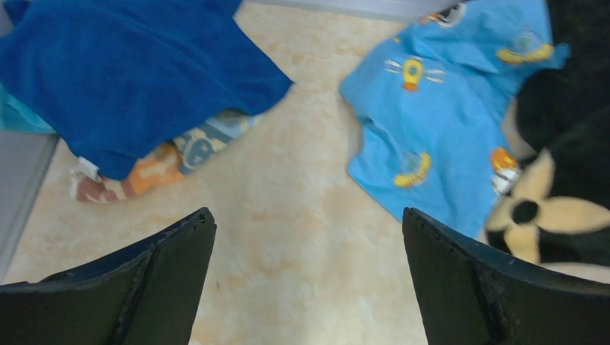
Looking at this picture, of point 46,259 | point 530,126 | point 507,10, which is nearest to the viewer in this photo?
point 46,259

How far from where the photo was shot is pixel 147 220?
1.136 ft

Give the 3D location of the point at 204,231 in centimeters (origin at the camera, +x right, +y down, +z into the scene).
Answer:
(-4.2, 2.5, 13.5)

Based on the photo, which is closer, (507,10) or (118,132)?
(118,132)

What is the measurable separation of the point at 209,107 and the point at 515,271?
1.005 ft

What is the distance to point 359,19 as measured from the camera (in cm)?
46.9

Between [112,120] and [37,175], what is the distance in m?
0.14

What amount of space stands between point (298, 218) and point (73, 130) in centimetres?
24.6

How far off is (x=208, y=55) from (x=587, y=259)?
0.50 meters

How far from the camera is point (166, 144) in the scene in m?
0.33

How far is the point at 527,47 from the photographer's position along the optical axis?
1.213 feet

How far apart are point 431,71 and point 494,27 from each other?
98mm

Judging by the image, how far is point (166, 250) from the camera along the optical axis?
99 millimetres

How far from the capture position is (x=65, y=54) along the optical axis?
0.32m

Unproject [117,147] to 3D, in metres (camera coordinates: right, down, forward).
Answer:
(-0.173, -0.023, 0.299)

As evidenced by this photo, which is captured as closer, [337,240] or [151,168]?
[151,168]

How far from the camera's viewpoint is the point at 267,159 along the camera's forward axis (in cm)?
38.2

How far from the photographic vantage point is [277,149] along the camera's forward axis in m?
0.39

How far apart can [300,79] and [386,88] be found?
116 mm

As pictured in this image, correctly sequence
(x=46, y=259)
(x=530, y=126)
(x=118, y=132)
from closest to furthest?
(x=118, y=132), (x=46, y=259), (x=530, y=126)

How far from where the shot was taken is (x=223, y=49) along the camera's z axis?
425mm

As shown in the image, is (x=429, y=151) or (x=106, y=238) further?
(x=429, y=151)

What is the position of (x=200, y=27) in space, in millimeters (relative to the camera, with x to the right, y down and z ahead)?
(-137, -191, 427)
